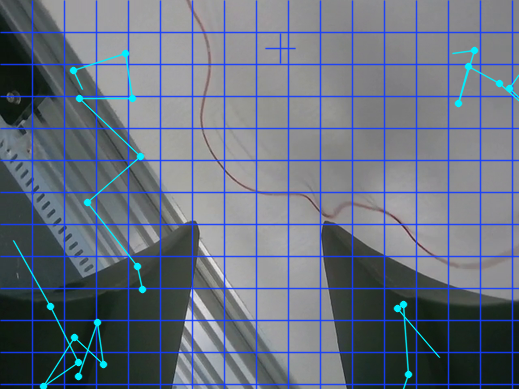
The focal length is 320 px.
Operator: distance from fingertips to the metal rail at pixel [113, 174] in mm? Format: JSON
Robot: {"result_mm": 238}
